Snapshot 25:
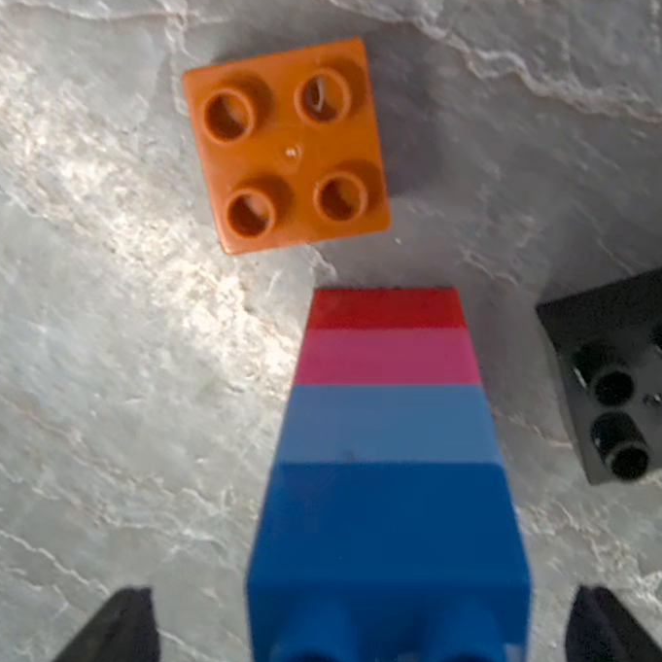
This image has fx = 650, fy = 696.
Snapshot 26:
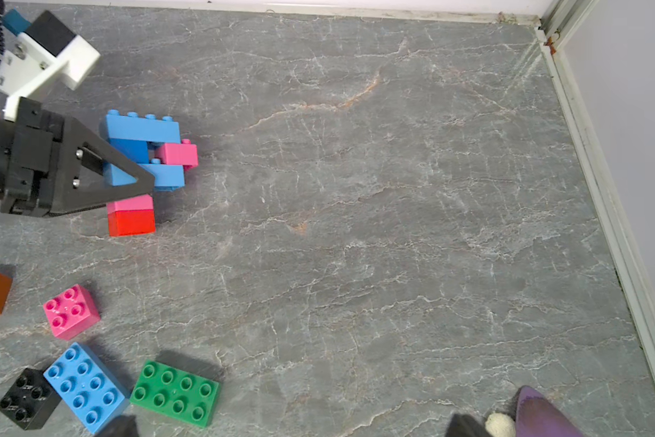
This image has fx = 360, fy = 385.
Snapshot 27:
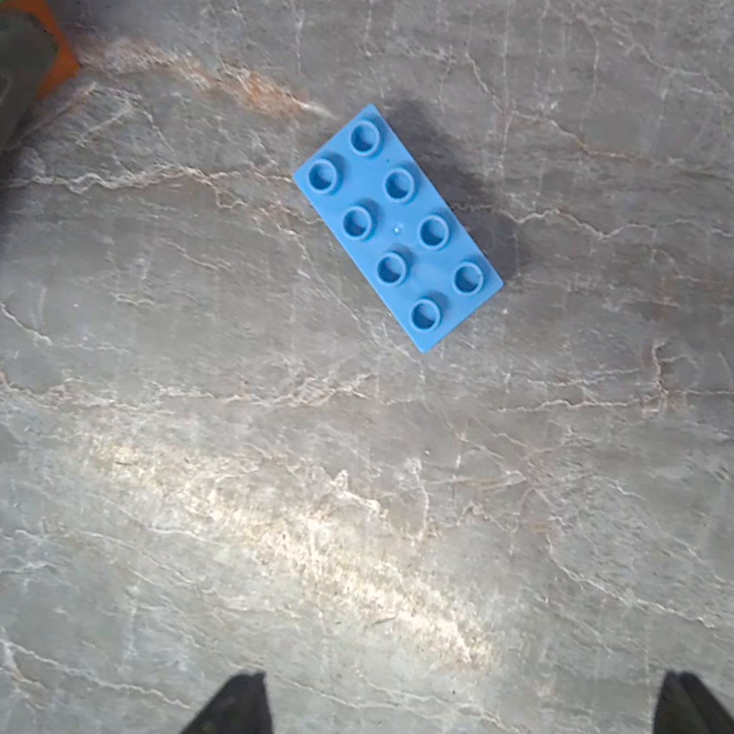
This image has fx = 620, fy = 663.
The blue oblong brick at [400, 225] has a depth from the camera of 18.4 cm.
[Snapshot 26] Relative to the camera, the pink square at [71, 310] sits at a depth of 30.3 cm.
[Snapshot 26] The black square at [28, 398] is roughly 3.7 cm across.
